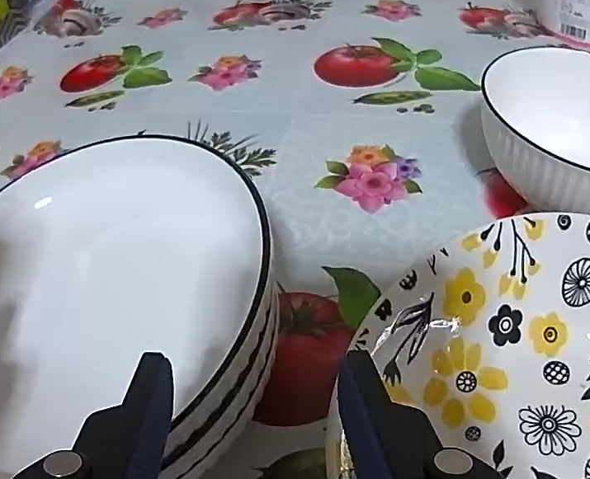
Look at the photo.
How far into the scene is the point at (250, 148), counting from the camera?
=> Close to 32.3 cm.
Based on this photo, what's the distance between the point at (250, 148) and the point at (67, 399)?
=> Approximately 19.4 cm.
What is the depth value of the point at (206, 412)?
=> I'd estimate 14.3 cm.
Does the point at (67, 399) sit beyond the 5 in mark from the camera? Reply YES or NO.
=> YES.
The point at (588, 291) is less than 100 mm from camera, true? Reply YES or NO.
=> NO.
